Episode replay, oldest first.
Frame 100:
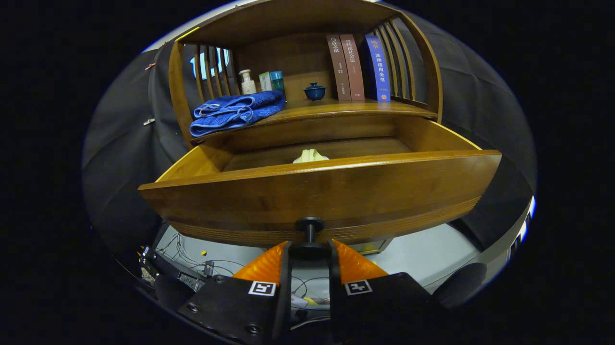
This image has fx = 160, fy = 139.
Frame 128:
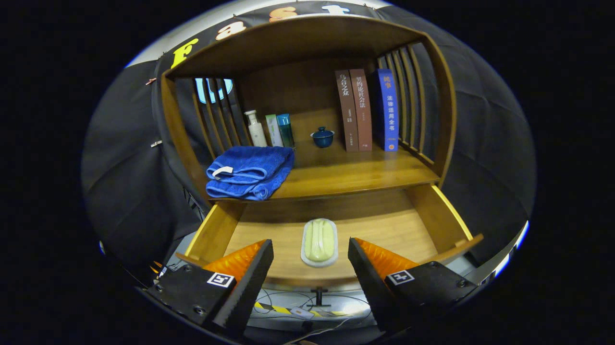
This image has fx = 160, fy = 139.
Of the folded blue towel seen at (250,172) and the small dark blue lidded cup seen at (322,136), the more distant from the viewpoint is the small dark blue lidded cup.
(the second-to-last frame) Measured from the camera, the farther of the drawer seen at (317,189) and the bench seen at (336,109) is the bench.
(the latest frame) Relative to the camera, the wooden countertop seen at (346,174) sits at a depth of 328 mm.
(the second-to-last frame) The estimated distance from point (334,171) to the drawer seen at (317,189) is 22 mm.
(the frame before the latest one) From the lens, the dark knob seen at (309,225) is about 136 mm away.
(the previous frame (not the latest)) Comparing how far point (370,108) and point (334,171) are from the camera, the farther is point (370,108).
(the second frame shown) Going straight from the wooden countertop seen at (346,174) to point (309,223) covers 149 mm.
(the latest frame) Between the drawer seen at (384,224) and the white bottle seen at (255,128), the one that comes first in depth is the drawer.
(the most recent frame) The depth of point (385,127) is 355 mm.
